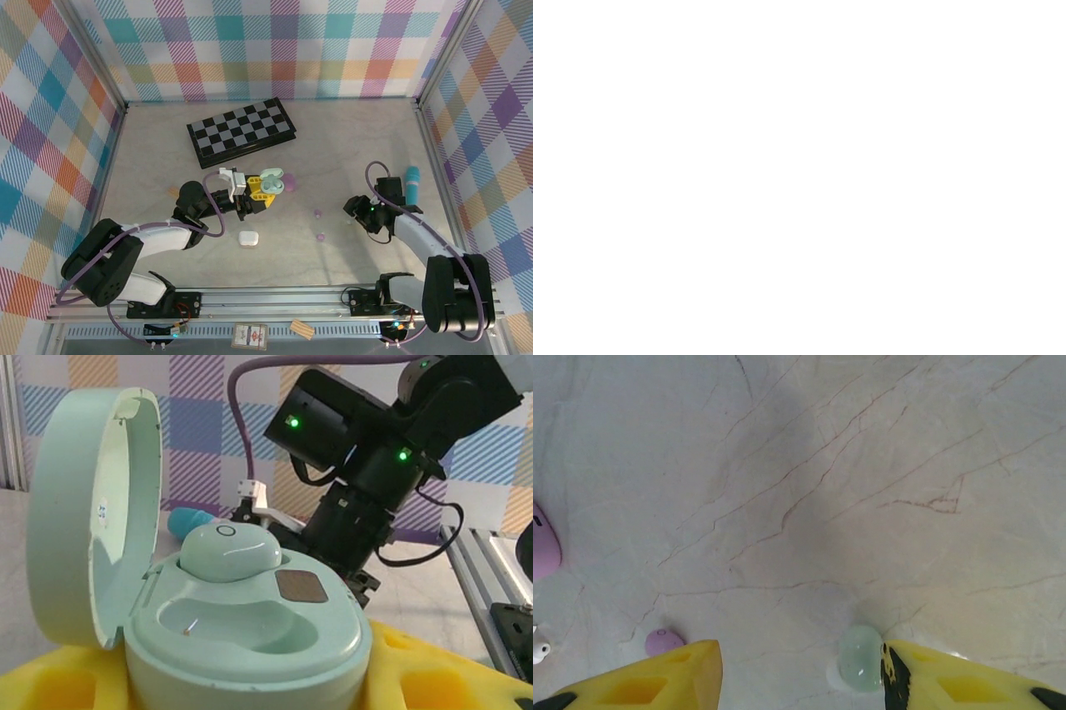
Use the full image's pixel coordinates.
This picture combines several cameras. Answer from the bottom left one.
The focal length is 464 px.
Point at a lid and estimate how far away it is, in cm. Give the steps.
Pixel: (93, 518)
Edge pixels: (81, 644), (105, 389)
Apparent size = sqrt((105 - 81)**2 + (644 - 389)**2) = 256 px
Physical size ~ 3.6 cm
Depth = focal length * physical size / apparent size = 464 * 3.6 / 256 = 6.5 cm
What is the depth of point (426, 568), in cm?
58.7
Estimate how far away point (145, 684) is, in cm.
6.4
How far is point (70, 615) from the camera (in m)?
0.062
